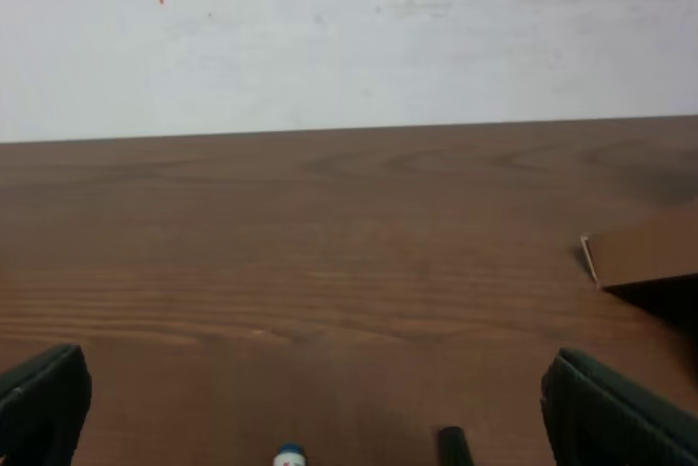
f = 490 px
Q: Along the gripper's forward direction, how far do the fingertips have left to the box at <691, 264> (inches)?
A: 6.0 in.
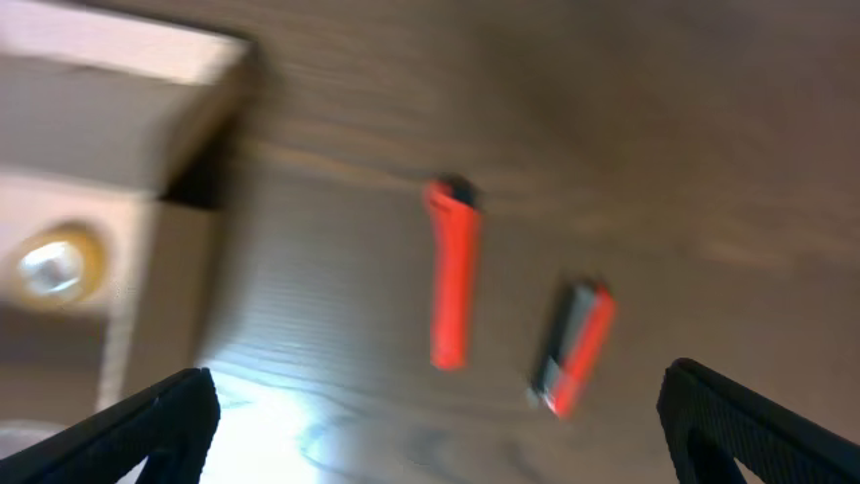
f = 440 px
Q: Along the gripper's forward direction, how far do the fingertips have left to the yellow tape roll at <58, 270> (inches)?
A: 8.4 in.
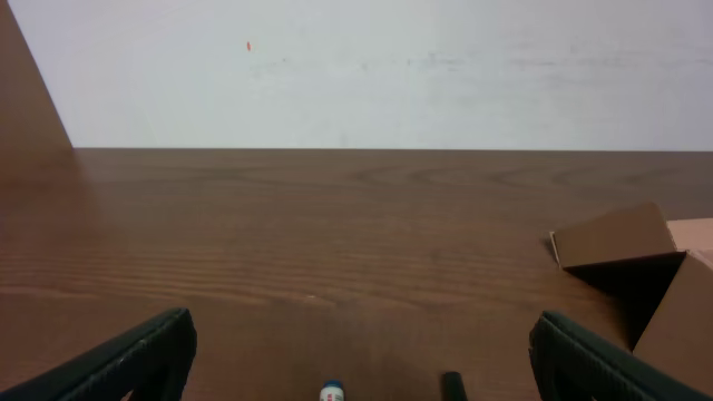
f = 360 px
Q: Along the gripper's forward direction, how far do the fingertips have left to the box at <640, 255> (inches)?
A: 5.7 in.
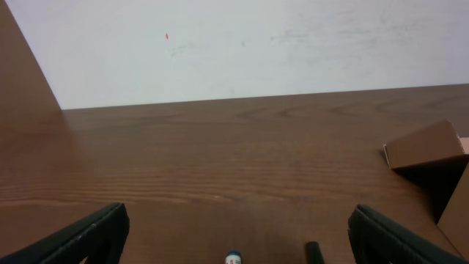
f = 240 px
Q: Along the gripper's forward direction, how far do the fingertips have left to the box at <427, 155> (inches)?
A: 6.2 in.
